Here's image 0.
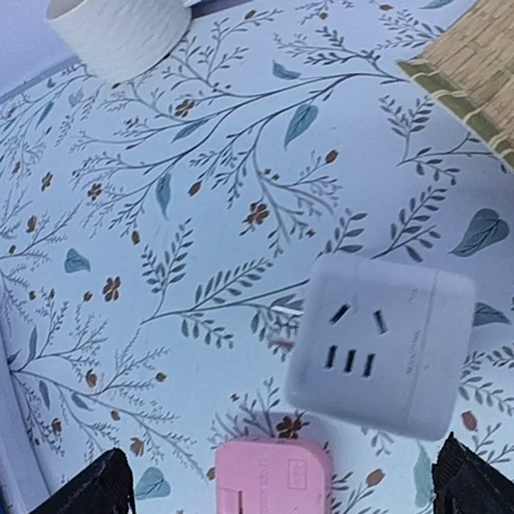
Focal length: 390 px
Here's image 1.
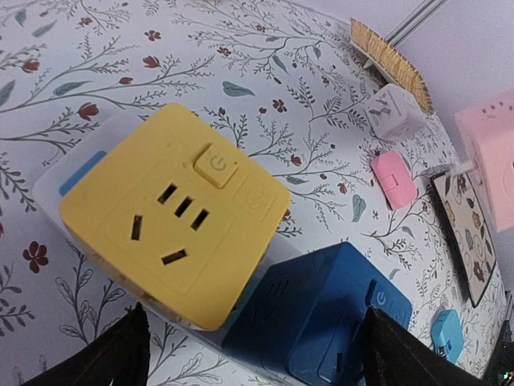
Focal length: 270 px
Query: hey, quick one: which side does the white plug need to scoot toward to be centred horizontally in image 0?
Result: left
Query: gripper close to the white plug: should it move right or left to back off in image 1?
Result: left
